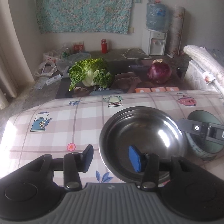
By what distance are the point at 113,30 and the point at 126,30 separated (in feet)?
0.626

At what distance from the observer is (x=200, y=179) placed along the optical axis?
0.054 m

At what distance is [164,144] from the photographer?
0.255 m

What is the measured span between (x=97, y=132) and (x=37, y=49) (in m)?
1.649

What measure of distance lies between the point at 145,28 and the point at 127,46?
40.3cm

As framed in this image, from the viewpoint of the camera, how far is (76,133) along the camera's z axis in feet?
0.968

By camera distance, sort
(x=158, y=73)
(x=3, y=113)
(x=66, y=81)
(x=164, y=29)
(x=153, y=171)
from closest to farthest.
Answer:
1. (x=153, y=171)
2. (x=158, y=73)
3. (x=66, y=81)
4. (x=3, y=113)
5. (x=164, y=29)

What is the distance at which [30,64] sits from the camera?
1.210 metres

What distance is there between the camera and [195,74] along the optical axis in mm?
576

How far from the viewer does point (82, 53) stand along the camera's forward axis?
1.478m

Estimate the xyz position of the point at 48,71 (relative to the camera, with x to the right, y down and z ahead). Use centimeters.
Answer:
(-78.5, -50.5, 139.9)

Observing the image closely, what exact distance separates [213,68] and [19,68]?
1.710 metres

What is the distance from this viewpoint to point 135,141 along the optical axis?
0.884ft

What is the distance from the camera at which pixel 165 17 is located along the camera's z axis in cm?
122.3

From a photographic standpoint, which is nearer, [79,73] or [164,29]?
[79,73]

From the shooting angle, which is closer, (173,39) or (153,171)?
(153,171)

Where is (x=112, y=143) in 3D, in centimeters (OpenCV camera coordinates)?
(0.1, 6.1, 24.4)
